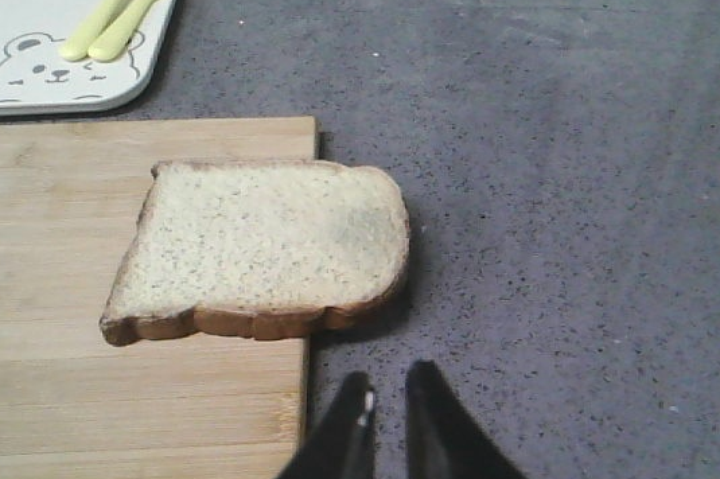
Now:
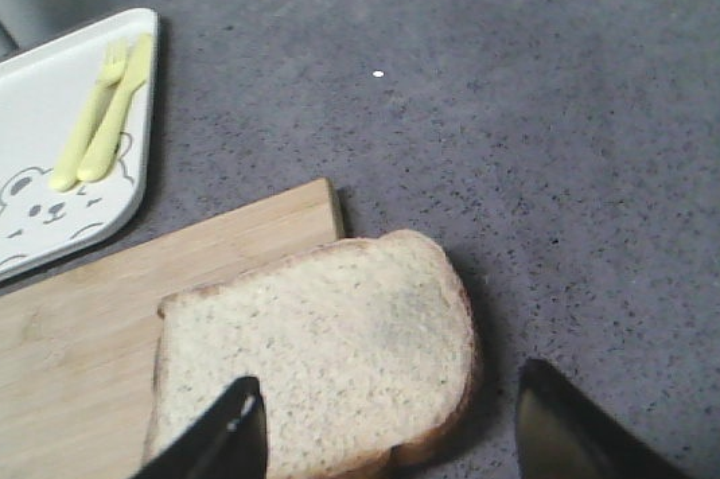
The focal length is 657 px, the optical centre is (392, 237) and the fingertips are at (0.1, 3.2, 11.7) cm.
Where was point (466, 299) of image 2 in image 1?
[408, 227]
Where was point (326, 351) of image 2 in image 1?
[290, 233]
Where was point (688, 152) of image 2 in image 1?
[598, 183]
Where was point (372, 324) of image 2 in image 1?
[330, 225]
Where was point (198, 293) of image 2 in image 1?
[190, 166]
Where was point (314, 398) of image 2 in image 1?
[272, 262]
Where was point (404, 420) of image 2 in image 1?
[340, 292]
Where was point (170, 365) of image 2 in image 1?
[155, 210]
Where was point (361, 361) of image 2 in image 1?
[316, 246]
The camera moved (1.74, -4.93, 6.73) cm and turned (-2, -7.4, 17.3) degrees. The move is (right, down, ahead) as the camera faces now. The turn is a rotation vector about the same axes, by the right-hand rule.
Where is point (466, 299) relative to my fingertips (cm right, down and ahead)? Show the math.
Same point in image 1: (408, 227)
Lens distortion: small
Corrected for the turn = (408, 227) rotated by (2, 7.4, -17.3) degrees = (485, 187)
Disparity in y = 187 - 299 = -112 px
Pixels from centre = 187 - 237 = -50 px
Depth = (focal length * move down - pixels from centre * move ahead) / disparity = (657 * (-4.93) - (-50) * 6.73) / (-112) = (-3239.01 - (-336.5)) / (-112) = -2902.51 / (-112) = 25.9 cm
Right of the camera = (x - centre x) * depth / focal length = (466 - 392) * 25.9 / 657 = 2.9 cm
Down from the camera = (y - centre y) * depth / focal length = (299 - 237) * 25.9 / 657 = 2.4 cm
Offset = (right, down, depth) - fingertips = (2.9, 2.4, 25.9) - (0.1, 3.2, 11.7) = (2.8, -0.8, 14.2) cm
Between the fingers? no
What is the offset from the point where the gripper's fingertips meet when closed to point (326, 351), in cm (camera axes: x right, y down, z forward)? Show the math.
Same point in image 1: (290, 233)
Lens distortion: small
Corrected for the turn = (290, 233) rotated by (2, 7.4, -17.3) degrees = (374, 228)
Disparity in y = 228 - 351 = -123 px
Pixels from centre = 228 - 237 = -9 px
Depth = (focal length * move down - pixels from centre * move ahead) / disparity = (657 * (-4.93) - (-9) * 6.73) / (-123) = (-3239.01 - (-60.57)) / (-123) = -3178.44 / (-123) = 25.8 cm
Right of the camera = (x - centre x) * depth / focal length = (326 - 392) * 25.8 / 657 = -2.6 cm
Down from the camera = (y - centre y) * depth / focal length = (351 - 237) * 25.8 / 657 = 4.5 cm
Offset = (right, down, depth) - fingertips = (-2.6, 4.5, 25.8) - (0.1, 3.2, 11.7) = (-2.7, 1.3, 14.1) cm
Between the fingers? no
